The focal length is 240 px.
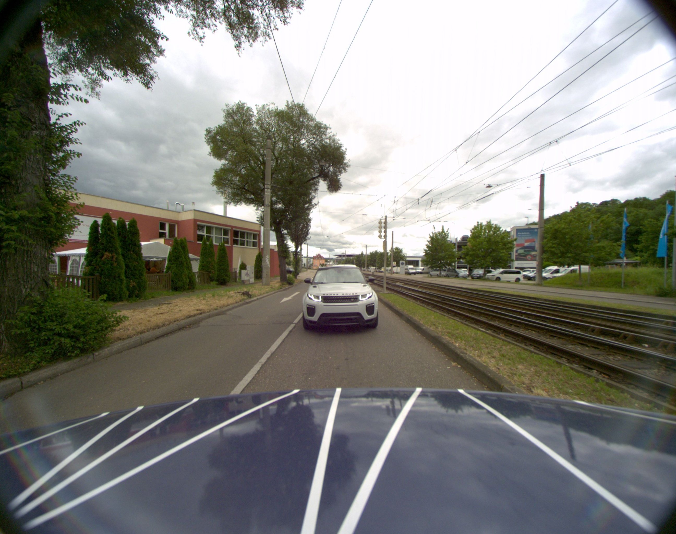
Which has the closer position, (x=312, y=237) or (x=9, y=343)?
(x=9, y=343)

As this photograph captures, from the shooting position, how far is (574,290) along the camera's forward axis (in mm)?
20207

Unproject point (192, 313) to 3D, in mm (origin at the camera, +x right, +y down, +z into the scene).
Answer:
(-4986, 1477, 8067)

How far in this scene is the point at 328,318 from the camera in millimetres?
5218

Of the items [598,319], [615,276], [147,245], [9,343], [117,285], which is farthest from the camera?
[615,276]

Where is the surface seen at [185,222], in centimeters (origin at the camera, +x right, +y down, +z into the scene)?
(-1534, -467, 2370)

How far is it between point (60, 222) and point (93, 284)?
22.9ft

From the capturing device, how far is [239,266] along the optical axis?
2396 centimetres

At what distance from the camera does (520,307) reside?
10350 mm

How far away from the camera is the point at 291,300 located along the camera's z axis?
12709 mm

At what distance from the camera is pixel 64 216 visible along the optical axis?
3914 millimetres

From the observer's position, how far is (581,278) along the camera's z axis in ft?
70.6

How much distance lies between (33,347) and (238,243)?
88.5 feet

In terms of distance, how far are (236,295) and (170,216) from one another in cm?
1773

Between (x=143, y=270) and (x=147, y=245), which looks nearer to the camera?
(x=143, y=270)

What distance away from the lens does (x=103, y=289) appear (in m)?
9.06

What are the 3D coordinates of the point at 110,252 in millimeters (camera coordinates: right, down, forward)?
(-8986, -688, 9345)

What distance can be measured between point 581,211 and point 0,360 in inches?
1283

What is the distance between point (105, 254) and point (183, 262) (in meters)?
4.24

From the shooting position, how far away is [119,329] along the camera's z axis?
468cm

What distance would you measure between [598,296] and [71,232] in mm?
25759

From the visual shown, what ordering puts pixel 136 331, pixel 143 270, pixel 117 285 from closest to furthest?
pixel 136 331, pixel 117 285, pixel 143 270

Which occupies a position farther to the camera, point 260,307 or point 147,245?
point 147,245
